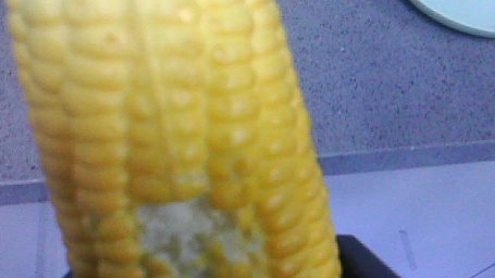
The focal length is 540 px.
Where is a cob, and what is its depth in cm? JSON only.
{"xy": [171, 122], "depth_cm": 7.9}
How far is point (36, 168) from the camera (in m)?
0.436
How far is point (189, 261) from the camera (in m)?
0.085
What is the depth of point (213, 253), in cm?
8.5
